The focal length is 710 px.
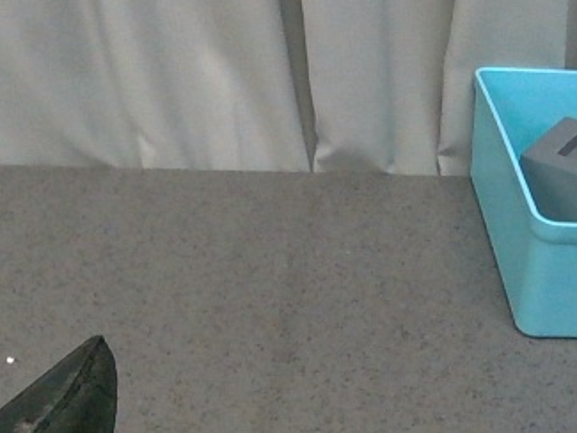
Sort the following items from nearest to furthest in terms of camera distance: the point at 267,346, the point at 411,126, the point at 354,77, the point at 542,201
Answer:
the point at 267,346
the point at 542,201
the point at 354,77
the point at 411,126

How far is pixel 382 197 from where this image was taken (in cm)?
63.3

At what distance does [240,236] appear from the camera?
23.05 inches

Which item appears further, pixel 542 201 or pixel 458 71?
pixel 458 71

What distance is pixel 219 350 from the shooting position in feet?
1.563

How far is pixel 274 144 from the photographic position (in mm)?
655

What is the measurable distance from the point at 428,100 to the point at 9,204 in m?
0.380

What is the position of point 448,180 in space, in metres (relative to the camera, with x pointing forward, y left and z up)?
(0.658, -0.150, 0.034)

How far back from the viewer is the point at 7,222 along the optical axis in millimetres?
605

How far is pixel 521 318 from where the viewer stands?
47.7 centimetres

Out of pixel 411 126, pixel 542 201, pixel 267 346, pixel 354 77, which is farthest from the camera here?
pixel 411 126

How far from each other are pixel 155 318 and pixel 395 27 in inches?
12.20

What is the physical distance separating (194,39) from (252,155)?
11.8 cm

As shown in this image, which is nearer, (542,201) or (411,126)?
(542,201)

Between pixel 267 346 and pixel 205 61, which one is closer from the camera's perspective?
pixel 267 346

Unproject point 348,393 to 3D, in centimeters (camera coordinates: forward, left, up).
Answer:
(44.2, -3.8, -11.1)

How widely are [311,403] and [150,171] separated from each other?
1.053 ft

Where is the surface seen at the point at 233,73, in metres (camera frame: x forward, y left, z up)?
(0.625, 0.047, 0.125)

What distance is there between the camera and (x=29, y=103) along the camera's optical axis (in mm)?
638

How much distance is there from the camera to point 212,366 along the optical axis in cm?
46.4

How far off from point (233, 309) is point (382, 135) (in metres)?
0.230

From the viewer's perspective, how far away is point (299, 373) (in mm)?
458

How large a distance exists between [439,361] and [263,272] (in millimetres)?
154
